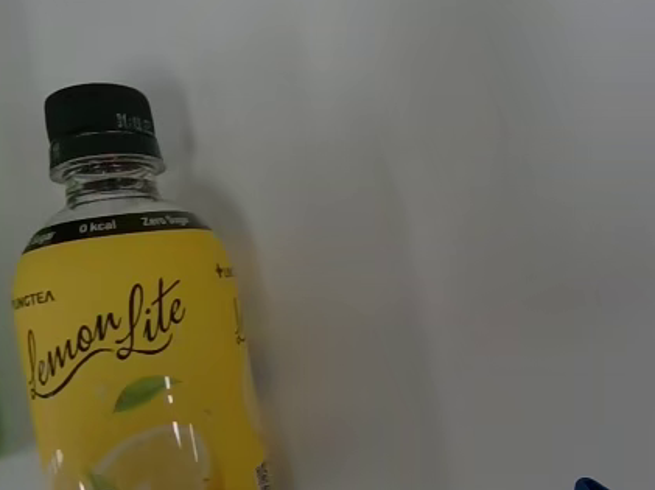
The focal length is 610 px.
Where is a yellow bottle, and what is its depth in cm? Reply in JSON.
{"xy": [133, 350], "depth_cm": 15.5}
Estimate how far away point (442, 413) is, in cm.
19.5
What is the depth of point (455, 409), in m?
0.194
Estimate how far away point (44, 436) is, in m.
0.162
